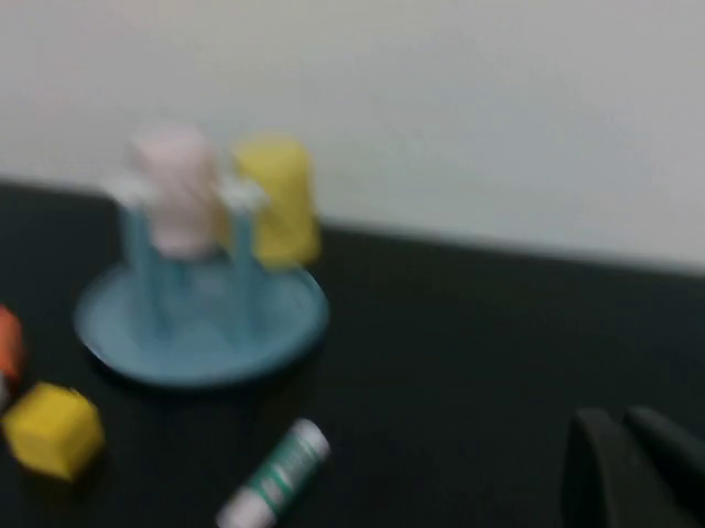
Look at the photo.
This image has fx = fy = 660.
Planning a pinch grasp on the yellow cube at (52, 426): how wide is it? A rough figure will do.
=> 5 cm
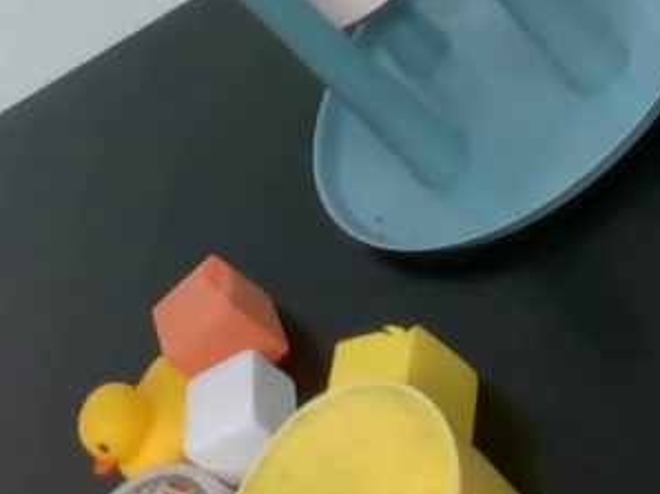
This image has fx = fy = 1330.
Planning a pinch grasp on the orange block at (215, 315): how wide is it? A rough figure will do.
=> 4 cm
